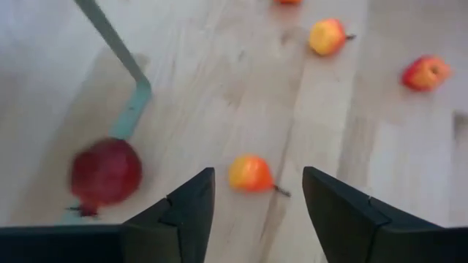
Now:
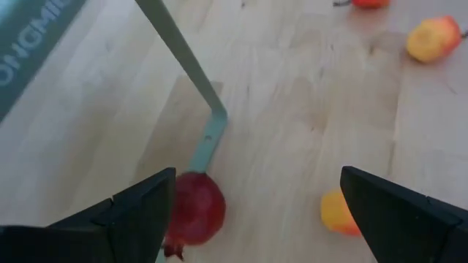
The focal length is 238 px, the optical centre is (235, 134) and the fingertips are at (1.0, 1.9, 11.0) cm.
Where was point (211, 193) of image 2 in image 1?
[128, 157]
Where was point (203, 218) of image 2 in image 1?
[118, 180]
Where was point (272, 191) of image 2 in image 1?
[190, 157]
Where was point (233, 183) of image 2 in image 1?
[154, 151]
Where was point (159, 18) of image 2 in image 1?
out of view
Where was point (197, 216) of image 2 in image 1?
[112, 178]
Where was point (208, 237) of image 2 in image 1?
[123, 197]
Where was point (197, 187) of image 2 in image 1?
[113, 151]
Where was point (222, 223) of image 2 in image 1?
[139, 186]
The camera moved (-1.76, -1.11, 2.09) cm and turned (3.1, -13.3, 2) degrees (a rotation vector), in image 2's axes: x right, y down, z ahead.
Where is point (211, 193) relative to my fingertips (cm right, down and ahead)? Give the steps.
Same point in image 1: (128, 157)
Lens distortion: small
Corrected for the turn = (128, 157) rotated by (-3.1, 13.3, -2) degrees = (190, 171)
Shift in y = 171 - 193 = -22 px
Pixels from centre = 171 - 134 = 37 px
Depth = (focal length * move down - pixels from centre * move ahead) / shift = (238 * (-1.11) - 37 * 2.09) / (-22) = (-264.18 - 77.33) / (-22) = -341.51 / (-22) = 15.5 cm
Right of the camera = (x - centre x) * depth / focal length = (211 - 235) * 15.5 / 238 = -1.6 cm
Down from the camera = (y - centre y) * depth / focal length = (193 - 134) * 15.5 / 238 = 3.8 cm
Offset = (right, down, depth) - fingertips = (-1.6, 3.8, 15.5) - (1.0, 1.9, 11.0) = (-2.6, 1.9, 4.5) cm
Would closing now pinch that exact spot? no
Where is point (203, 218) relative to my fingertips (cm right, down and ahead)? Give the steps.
Same point in image 1: (118, 180)
Lens distortion: small
Corrected for the turn = (118, 180) rotated by (-3.1, 13.3, -2) degrees = (181, 192)
Shift in y = 192 - 218 = -26 px
Pixels from centre = 192 - 134 = 58 px
Depth = (focal length * move down - pixels from centre * move ahead) / shift = (238 * (-1.11) - 58 * 2.09) / (-26) = (-264.18 - 121.22) / (-26) = -385.4 / (-26) = 14.8 cm
Right of the camera = (x - centre x) * depth / focal length = (203 - 235) * 14.8 / 238 = -2.0 cm
Down from the camera = (y - centre y) * depth / focal length = (218 - 134) * 14.8 / 238 = 5.2 cm
Offset = (right, down, depth) - fingertips = (-2.0, 5.2, 14.8) - (1.0, 1.9, 11.0) = (-3.0, 3.3, 3.8) cm
Would closing now pinch that exact spot? no
